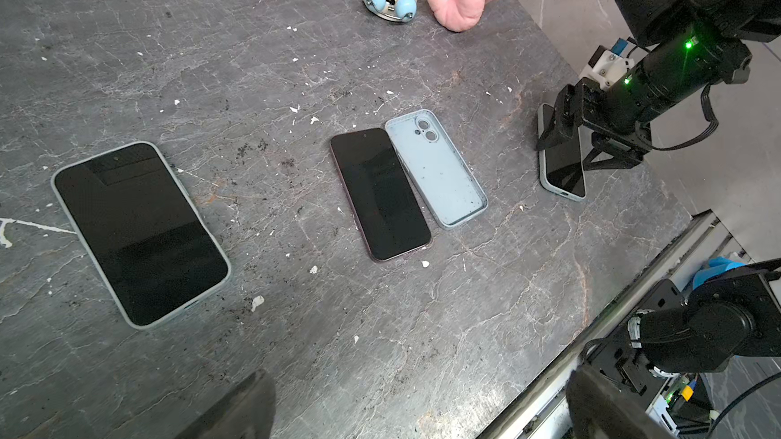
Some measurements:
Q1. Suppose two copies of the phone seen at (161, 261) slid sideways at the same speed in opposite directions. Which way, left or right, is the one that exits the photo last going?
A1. right

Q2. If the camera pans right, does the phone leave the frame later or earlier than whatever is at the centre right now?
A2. earlier

